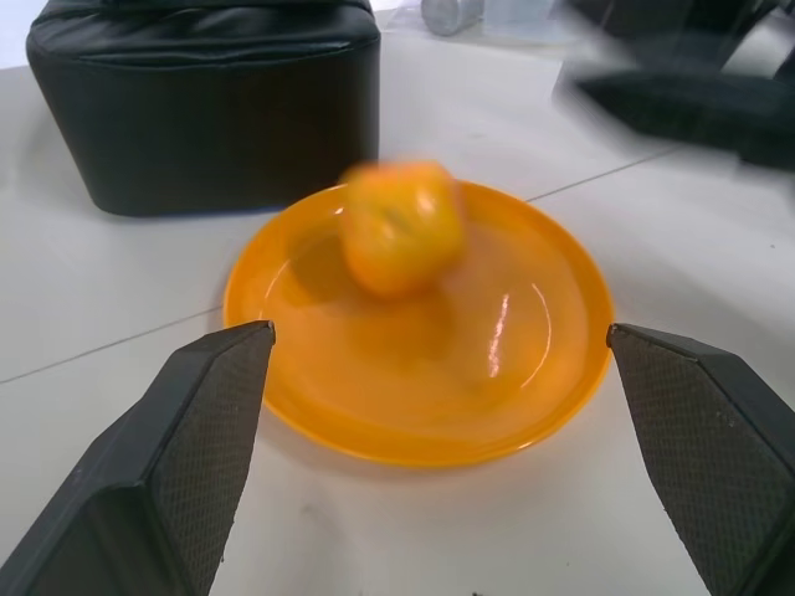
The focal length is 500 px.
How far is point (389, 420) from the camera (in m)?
0.217
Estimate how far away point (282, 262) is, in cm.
27.8
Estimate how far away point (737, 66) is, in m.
0.142
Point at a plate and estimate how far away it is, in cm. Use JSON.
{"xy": [467, 371], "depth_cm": 23.8}
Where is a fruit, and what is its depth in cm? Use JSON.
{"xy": [401, 222], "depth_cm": 23.4}
